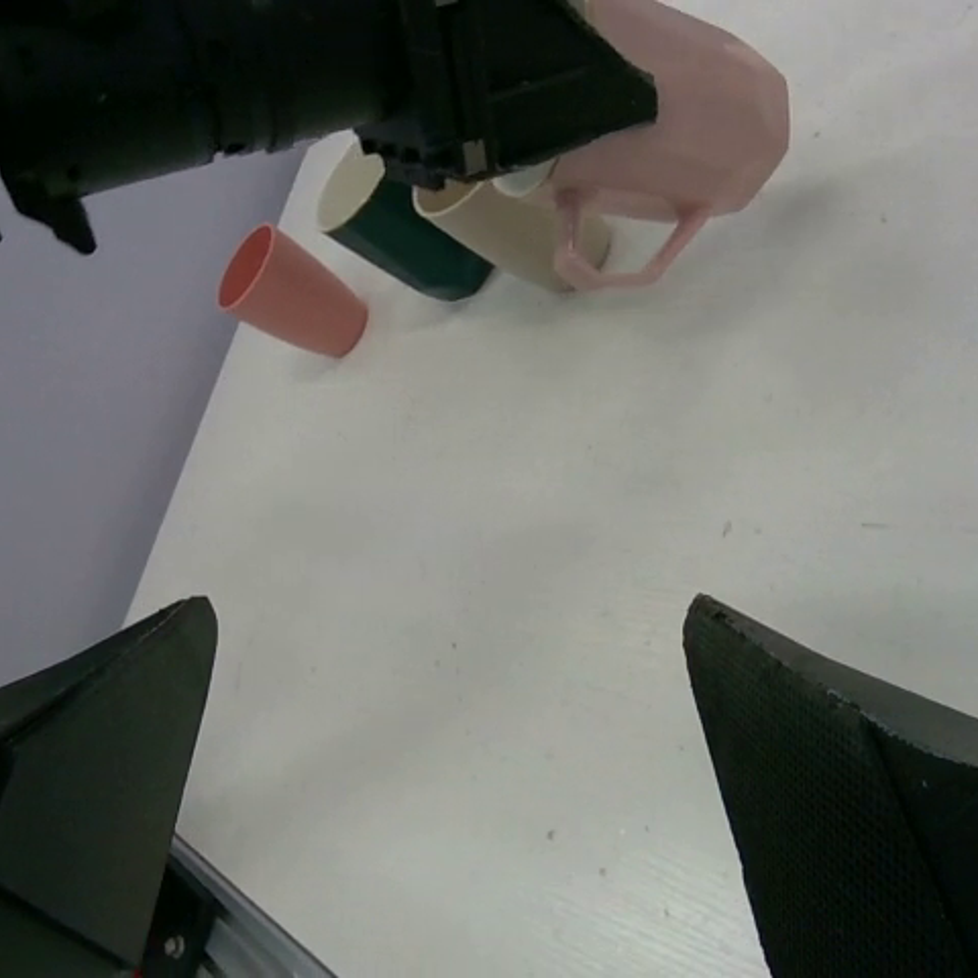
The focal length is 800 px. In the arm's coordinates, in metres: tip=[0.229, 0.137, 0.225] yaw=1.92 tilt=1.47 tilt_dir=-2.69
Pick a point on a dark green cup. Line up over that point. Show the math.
Dark green cup: pixel (365, 208)
Going straight down, the gripper lands at: (888, 781)
Gap right in the picture: about -0.174 m
Gap up in the picture: about 0.352 m
Picture right, in the arm's axes = (cos(yaw), sin(yaw)) = (cos(1.92), sin(1.92)) = (-0.342, 0.940)
Picture up, in the arm's axes = (-sin(yaw), cos(yaw)) = (-0.940, -0.342)
Move = gap right * picture right + gap up * picture up = -0.174 * (-0.342, 0.940) + 0.352 * (-0.940, -0.342) = (-0.271, -0.284) m
Goal = tip + move = (0.229, 0.137) + (-0.271, -0.284) = (-0.042, -0.147) m
Length of the move = sqrt((-0.271)^2 + (-0.284)^2) = 0.393 m
Lined up already (within 0.02 m)? 0.393 >= 0.02, so no
